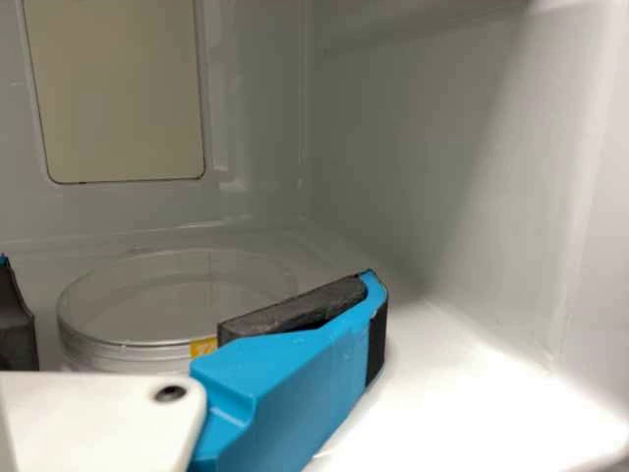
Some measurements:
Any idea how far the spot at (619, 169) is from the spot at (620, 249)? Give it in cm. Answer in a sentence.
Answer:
The spot at (619, 169) and the spot at (620, 249) are 2.5 centimeters apart.
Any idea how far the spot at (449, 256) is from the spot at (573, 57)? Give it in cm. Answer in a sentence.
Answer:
The spot at (449, 256) and the spot at (573, 57) are 10.1 centimeters apart.
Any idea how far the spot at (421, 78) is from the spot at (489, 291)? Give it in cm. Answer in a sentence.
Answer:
The spot at (421, 78) and the spot at (489, 291) are 11.2 centimeters apart.
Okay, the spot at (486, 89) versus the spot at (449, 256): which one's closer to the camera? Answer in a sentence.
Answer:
Of the spot at (486, 89) and the spot at (449, 256), the camera is closer to the spot at (486, 89).
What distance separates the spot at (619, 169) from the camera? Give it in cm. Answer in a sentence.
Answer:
The z-distance from the camera to the spot at (619, 169) is 14.0 centimeters.
